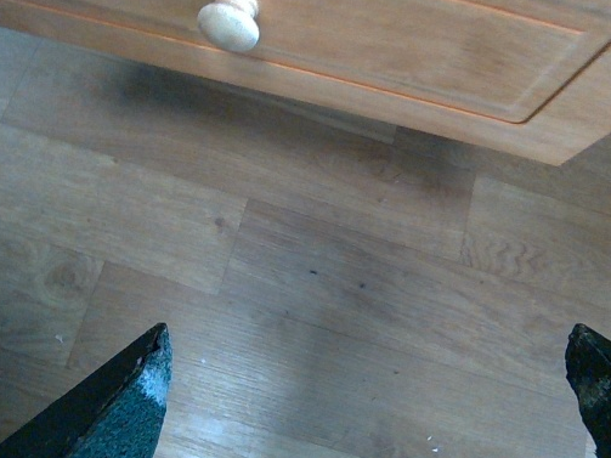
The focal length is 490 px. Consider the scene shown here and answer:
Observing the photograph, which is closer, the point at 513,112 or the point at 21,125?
the point at 513,112

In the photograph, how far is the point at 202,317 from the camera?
1.606 ft

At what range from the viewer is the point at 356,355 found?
48.8cm

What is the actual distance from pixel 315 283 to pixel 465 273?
16.3cm

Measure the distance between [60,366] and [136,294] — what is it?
0.10 metres

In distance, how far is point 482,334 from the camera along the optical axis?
50.1cm

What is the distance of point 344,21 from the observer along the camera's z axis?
0.640 ft

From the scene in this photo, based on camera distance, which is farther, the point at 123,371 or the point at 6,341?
the point at 6,341

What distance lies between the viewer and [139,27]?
0.24 metres

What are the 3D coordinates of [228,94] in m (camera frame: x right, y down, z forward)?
(-0.088, -0.155, 0.557)

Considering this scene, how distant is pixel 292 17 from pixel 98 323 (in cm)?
39.0

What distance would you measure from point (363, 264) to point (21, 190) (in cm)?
36.8

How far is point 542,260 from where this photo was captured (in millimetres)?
526

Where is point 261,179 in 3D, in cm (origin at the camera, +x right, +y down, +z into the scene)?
(-4.8, -5.5, 53.2)

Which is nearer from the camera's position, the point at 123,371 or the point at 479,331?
the point at 123,371

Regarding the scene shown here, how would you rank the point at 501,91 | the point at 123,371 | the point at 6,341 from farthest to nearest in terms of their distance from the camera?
the point at 6,341, the point at 501,91, the point at 123,371

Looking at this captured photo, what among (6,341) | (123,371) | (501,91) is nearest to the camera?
(123,371)

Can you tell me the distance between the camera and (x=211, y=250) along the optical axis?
508 millimetres

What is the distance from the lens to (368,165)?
54.4 centimetres

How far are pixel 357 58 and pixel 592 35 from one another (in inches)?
3.68

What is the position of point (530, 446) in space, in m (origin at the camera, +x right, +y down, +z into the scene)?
(0.225, 0.218, 0.475)

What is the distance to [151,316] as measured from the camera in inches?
19.18

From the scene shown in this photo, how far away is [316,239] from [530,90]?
328mm
